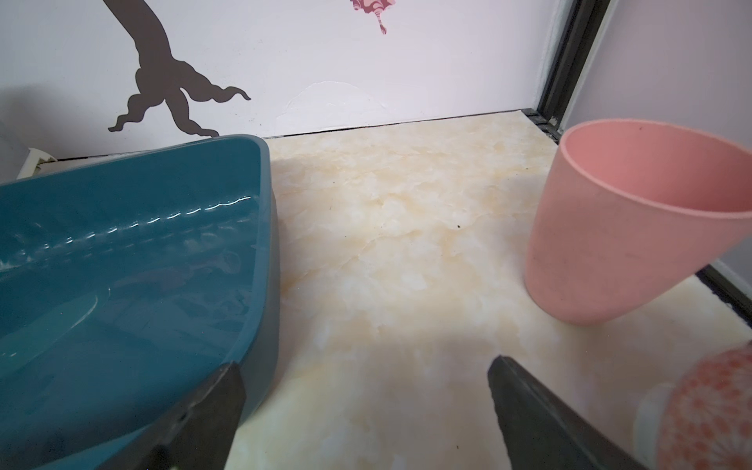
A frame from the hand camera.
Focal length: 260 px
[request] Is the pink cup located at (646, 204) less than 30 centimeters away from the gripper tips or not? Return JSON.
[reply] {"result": true}
